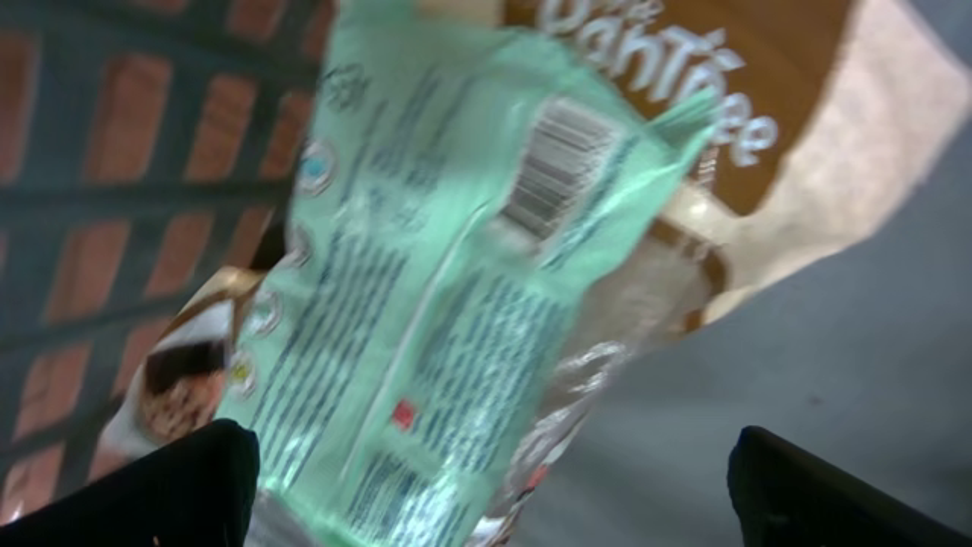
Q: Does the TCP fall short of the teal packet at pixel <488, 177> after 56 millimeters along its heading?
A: No.
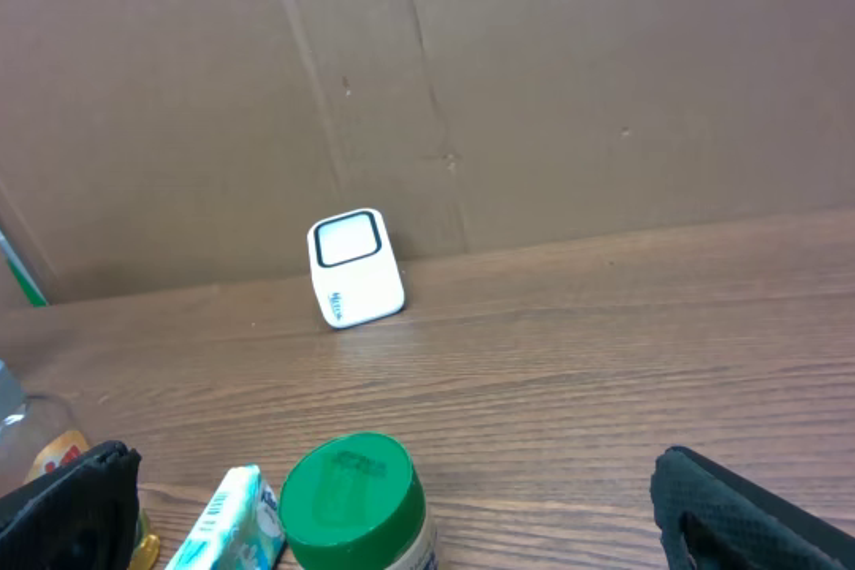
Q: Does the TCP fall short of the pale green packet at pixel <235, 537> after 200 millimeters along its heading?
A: No.
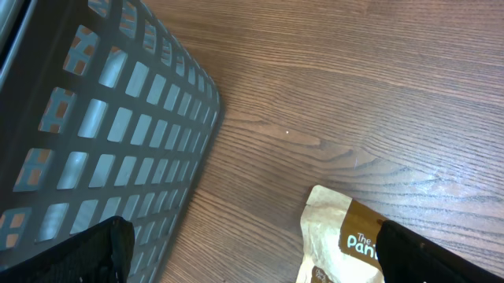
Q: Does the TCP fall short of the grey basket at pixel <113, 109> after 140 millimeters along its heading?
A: No.
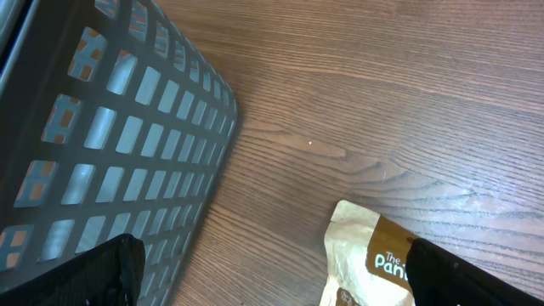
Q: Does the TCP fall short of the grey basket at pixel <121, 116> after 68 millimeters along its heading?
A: Yes.
